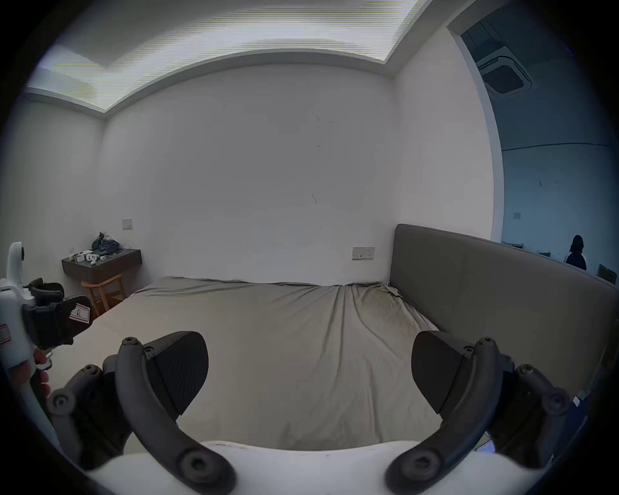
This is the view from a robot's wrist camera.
Looking through the camera, pixel <399, 193> is about 1.29 m away.
The estimated distance from pixel <399, 193> to pixel <169, 161> is 1.91 m.
In the depth comparison of pixel <230, 111> and pixel <391, 319>, the closer one is pixel <391, 319>.
Along the camera's viewing axis, pixel <236, 249> is 1.32 m out.
Pixel <371, 288> appears at a camera distance of 1.35 m.
